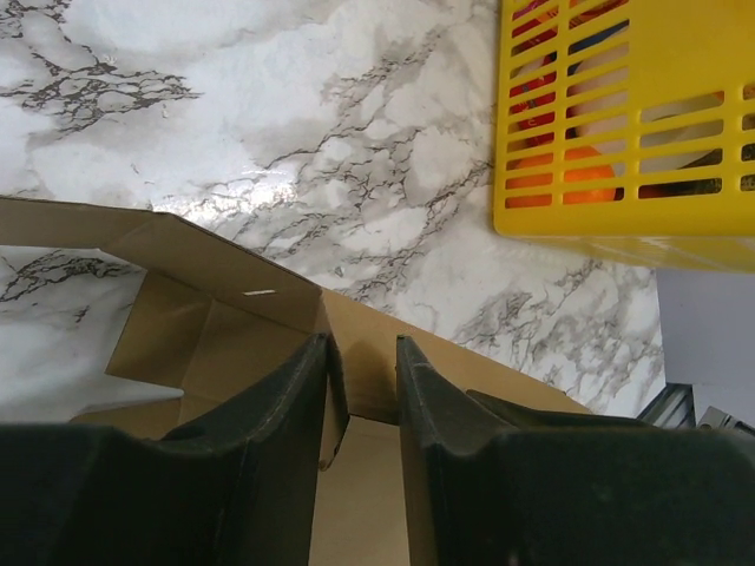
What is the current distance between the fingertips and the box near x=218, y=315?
approx. 10.7 centimeters
